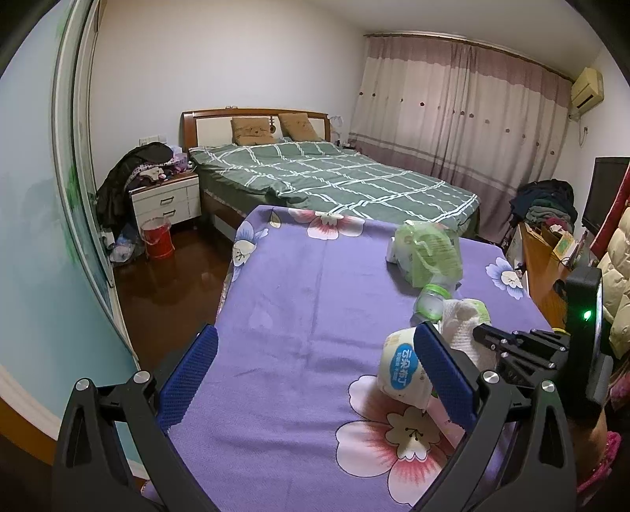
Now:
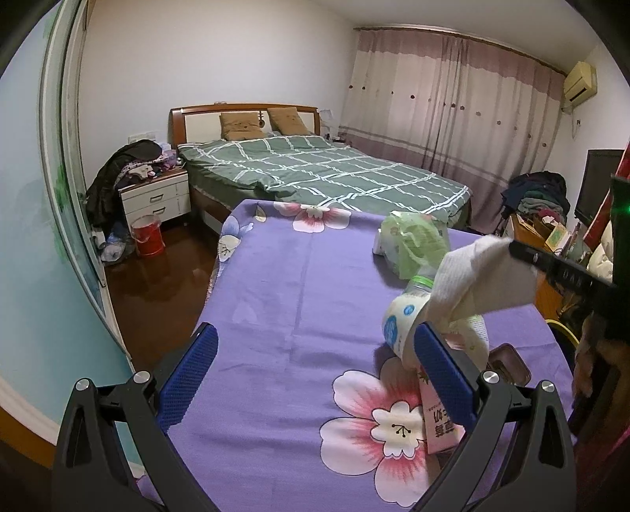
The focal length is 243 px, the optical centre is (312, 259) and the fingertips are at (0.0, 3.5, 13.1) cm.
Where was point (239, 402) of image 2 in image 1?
[255, 406]
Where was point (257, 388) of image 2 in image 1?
[272, 393]
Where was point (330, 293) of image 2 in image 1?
[344, 300]
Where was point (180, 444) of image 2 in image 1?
[193, 446]
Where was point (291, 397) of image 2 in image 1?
[306, 401]
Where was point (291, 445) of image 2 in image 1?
[305, 447]
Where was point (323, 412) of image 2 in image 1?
[337, 416]
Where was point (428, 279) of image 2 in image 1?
[440, 287]
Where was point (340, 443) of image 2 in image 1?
[355, 445]
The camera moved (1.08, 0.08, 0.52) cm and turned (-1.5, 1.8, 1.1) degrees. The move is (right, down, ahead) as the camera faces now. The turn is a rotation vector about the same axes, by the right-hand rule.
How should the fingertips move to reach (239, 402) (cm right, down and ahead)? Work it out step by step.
In image 1: (255, 406)
Lens distortion: too large to triangulate
Depth by eye ≈ 19.6 cm
Right of the camera ≈ -7.0 cm
Down from the camera ≈ 13.8 cm
Offset = (right, down, depth) - fingertips = (-7.0, 13.8, 19.6) - (0.0, 3.5, 13.1) = (-7.0, 10.3, 6.5) cm
Would closing now pinch that exact spot? no
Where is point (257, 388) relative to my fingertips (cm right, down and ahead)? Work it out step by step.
In image 1: (272, 393)
Lens distortion: too large to triangulate
Depth by eye ≈ 21.3 cm
Right of the camera ≈ -5.5 cm
Down from the camera ≈ 12.9 cm
Offset = (right, down, depth) - fingertips = (-5.5, 12.9, 21.3) - (0.0, 3.5, 13.1) = (-5.5, 9.4, 8.2) cm
Would closing now pinch that exact spot? no
